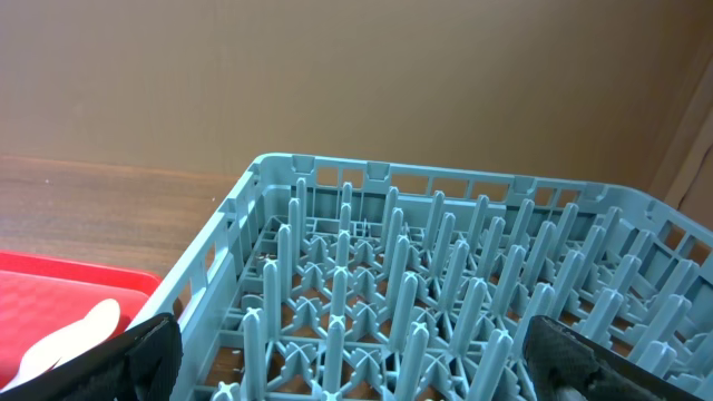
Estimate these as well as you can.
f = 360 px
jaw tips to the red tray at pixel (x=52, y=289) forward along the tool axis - 20.2cm.
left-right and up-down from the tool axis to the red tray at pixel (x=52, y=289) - Left by 28.9cm and down by 14.9cm.
